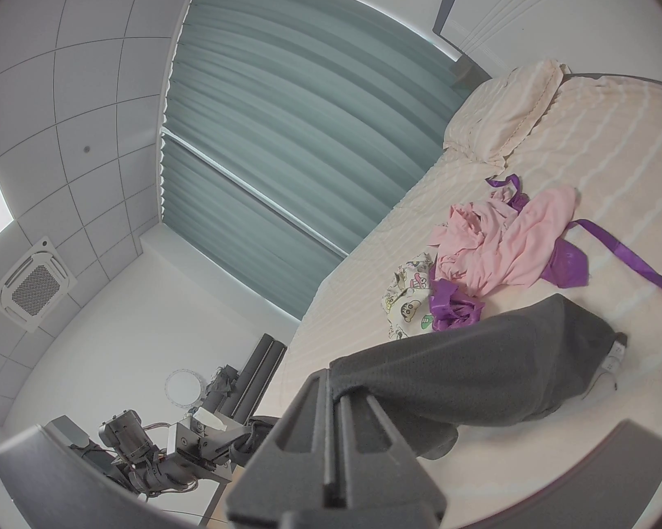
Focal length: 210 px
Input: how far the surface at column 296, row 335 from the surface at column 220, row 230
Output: About 1.75 m.
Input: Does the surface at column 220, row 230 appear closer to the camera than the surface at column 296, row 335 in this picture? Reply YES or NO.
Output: NO.
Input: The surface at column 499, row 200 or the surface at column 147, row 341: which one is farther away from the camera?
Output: The surface at column 147, row 341.
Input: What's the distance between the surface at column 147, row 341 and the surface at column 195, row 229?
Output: About 1.69 m.
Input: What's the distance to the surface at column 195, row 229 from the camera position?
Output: About 2.63 m.
